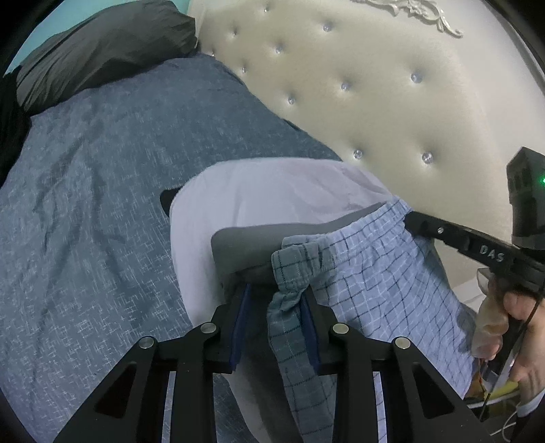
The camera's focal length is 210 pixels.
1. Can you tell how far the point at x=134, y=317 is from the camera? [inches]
Approx. 7.0 in.
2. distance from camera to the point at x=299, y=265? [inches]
Approx. 4.5 in.
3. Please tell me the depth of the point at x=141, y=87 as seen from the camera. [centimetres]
Approx. 36.3 cm.
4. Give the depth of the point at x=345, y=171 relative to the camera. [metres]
Approx. 0.199 m.
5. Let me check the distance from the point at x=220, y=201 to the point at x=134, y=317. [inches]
Approx. 6.3 in.
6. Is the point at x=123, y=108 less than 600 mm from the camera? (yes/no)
Yes.
